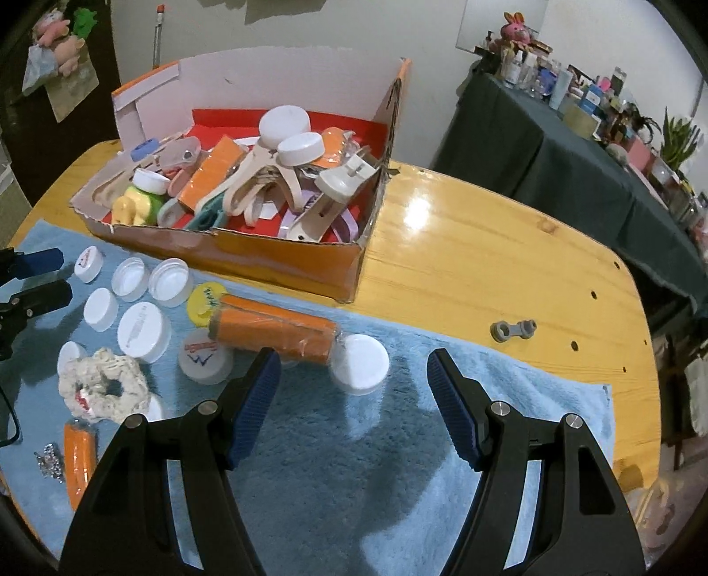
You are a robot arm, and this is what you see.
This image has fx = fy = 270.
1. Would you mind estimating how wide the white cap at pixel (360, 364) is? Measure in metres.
It measures about 0.030 m.
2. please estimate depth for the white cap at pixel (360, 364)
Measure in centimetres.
It's about 13.2 cm away.
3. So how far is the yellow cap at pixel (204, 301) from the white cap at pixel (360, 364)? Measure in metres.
0.094 m or so.
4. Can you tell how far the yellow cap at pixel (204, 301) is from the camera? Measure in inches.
About 5.6 in from the camera.
